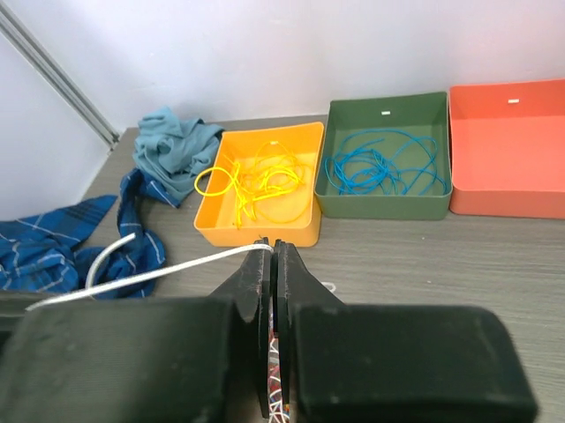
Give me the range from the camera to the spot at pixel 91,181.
79.6 cm
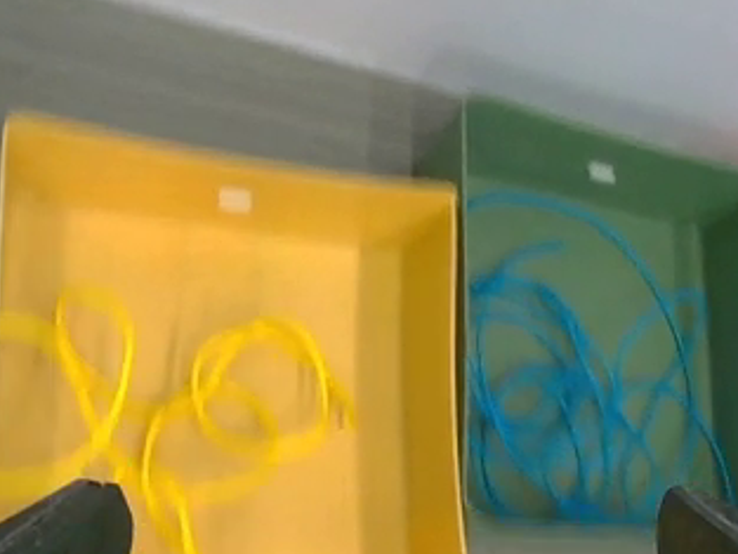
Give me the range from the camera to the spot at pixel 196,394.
39.5 cm
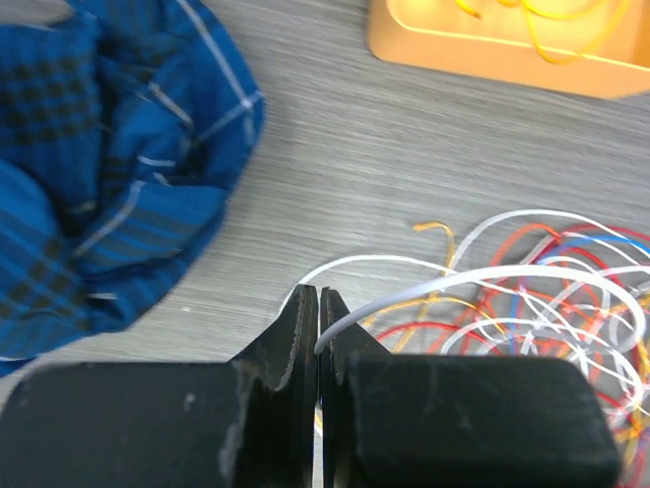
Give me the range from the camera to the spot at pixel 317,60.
24.3 cm
